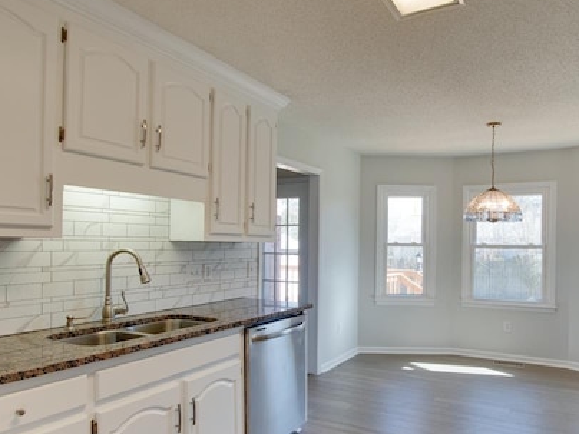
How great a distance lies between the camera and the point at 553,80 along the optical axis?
2.83m

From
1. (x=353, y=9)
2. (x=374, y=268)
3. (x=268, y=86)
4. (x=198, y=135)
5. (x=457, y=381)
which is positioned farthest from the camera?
(x=374, y=268)

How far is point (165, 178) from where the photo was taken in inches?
98.4

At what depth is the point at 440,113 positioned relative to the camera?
12.0 feet

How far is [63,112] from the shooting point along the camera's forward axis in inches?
80.8

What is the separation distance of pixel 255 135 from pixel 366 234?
2.67 metres

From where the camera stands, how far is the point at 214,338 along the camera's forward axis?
2369mm

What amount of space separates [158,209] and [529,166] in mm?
4203

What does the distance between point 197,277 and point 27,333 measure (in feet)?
3.70

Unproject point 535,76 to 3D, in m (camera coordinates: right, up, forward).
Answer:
(1.62, 0.92, 2.78)

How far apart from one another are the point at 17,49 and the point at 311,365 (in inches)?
144

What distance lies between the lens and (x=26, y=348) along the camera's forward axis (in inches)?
74.4

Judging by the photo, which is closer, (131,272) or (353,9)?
(353,9)

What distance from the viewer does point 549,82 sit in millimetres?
2861

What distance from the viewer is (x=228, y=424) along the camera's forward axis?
7.99 feet

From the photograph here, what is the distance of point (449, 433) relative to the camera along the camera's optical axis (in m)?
2.97

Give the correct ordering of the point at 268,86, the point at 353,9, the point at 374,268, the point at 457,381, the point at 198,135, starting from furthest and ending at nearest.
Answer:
1. the point at 374,268
2. the point at 457,381
3. the point at 268,86
4. the point at 198,135
5. the point at 353,9

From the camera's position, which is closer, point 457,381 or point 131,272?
point 131,272

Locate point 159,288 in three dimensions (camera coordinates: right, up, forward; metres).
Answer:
(-0.81, -0.46, 2.87)

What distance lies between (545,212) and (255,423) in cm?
408

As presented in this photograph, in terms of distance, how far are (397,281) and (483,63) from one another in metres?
3.24

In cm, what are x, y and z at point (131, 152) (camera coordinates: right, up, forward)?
(-77, 31, 232)

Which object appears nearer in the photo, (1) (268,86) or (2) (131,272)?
(2) (131,272)
